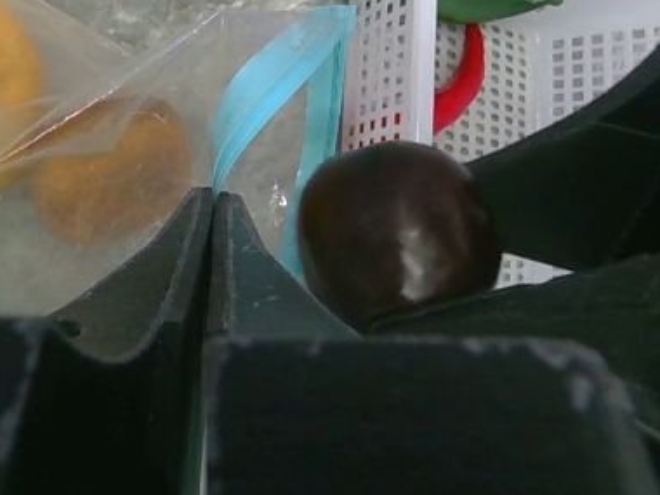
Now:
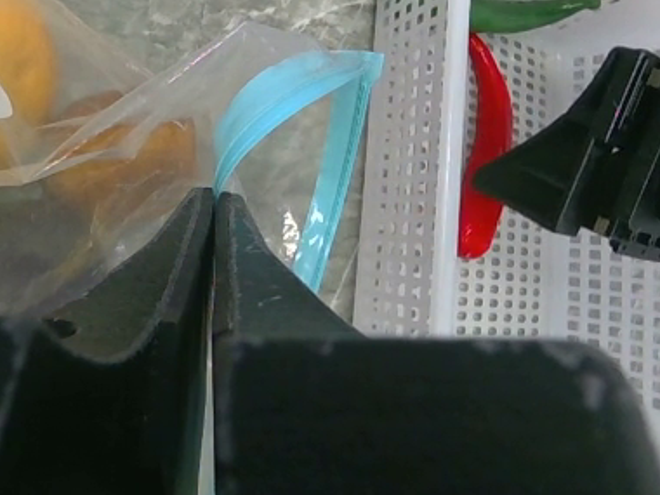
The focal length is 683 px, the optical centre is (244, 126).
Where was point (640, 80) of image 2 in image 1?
moved
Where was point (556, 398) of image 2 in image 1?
on the gripper
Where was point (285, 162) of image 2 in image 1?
[259, 157]
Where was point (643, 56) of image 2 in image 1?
moved
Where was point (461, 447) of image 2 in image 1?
on the gripper
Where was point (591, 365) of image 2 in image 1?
on the gripper
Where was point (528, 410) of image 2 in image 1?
on the gripper
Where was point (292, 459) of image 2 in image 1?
on the gripper
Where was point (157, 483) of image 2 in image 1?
on the gripper
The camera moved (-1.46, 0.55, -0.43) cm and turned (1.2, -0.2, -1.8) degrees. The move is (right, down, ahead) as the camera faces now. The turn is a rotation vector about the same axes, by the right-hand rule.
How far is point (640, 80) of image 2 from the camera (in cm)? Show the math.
In image 1: it moved, so can't triangulate
Depth by eye ≈ 33.0 cm
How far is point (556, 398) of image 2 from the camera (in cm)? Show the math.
In image 1: it moves with the camera, so can't triangulate
Depth by eye ≈ 3.2 cm
